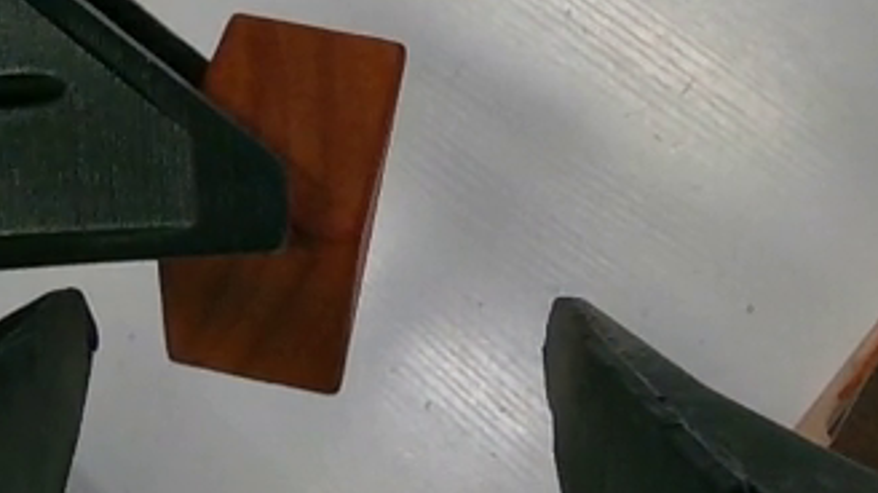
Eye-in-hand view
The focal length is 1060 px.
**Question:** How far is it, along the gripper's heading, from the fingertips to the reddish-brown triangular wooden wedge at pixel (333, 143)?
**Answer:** roughly 2.7 cm

